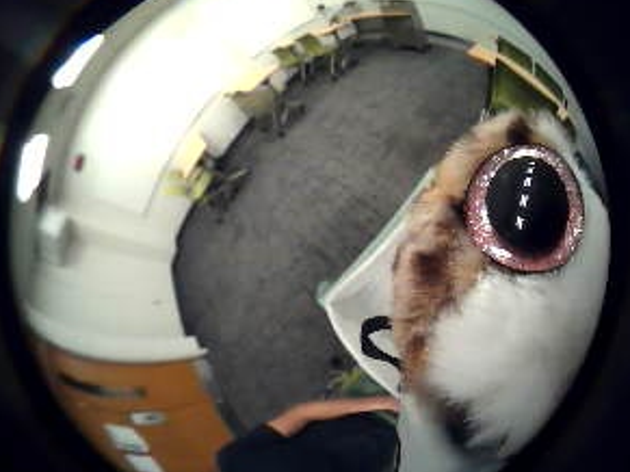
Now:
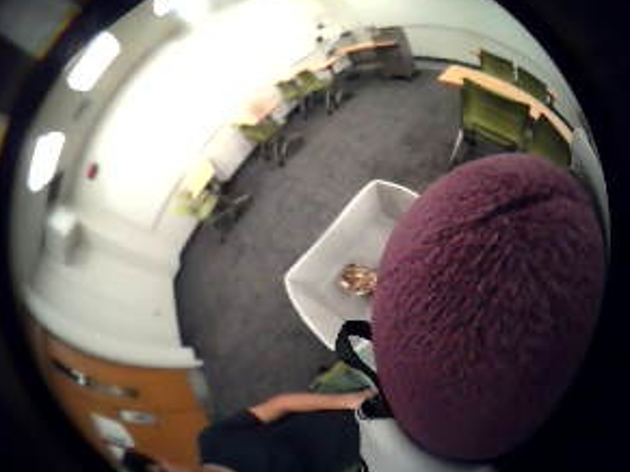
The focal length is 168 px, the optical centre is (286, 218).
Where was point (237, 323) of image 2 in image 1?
[239, 307]
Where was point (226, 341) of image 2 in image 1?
[229, 325]
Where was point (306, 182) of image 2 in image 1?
[309, 155]
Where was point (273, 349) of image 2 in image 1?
[278, 334]
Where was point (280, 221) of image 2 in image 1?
[281, 199]
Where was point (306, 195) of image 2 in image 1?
[309, 170]
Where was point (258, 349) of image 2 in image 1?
[262, 334]
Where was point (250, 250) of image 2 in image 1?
[250, 229]
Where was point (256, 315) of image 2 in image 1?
[259, 298]
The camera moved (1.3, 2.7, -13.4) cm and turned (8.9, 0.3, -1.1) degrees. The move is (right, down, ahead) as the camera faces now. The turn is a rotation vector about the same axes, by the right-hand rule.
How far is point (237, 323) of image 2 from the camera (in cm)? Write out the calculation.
Same point in image 1: (239, 307)
Lens distortion: too large to triangulate
Depth ≈ 144.2 cm
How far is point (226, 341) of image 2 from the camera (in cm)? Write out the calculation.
Same point in image 1: (229, 325)
Lens distortion: too large to triangulate
Depth ≈ 140.3 cm
